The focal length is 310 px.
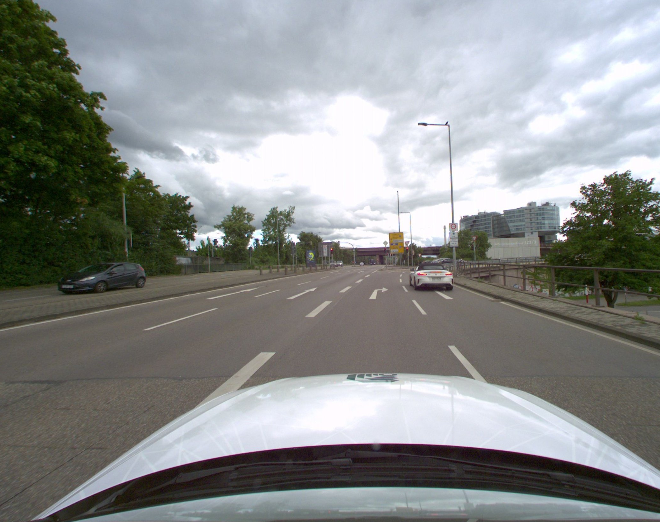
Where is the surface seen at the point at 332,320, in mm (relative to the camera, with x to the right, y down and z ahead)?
(99, 1478, 7879)

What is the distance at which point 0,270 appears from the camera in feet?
61.4

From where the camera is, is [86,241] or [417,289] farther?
[86,241]

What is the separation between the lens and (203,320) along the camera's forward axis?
8.47 m

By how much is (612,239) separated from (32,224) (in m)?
41.4

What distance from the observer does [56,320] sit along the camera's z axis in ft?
29.5

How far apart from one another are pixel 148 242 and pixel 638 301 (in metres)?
58.9

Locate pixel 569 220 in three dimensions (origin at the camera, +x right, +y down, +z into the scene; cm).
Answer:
(2291, -381, 2677)

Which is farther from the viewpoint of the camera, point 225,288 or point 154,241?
point 154,241

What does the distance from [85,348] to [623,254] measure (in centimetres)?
3514

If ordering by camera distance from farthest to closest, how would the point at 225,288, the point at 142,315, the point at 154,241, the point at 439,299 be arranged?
the point at 154,241 > the point at 225,288 > the point at 439,299 > the point at 142,315

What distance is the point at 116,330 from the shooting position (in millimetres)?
7484

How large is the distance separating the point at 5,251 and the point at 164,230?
15.3 meters

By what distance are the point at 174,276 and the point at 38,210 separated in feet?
32.8

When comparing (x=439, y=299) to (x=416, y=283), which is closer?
(x=439, y=299)

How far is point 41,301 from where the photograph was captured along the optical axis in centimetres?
1377

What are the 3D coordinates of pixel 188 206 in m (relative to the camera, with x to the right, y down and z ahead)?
(-14.52, -5.65, 34.31)

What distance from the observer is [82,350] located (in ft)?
19.5

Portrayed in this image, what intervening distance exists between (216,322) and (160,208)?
88.8ft

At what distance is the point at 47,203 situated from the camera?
23.7m

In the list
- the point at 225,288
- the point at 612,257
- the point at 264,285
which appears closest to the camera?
the point at 225,288

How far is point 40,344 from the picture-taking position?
6.53 meters

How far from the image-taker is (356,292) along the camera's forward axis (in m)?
14.2
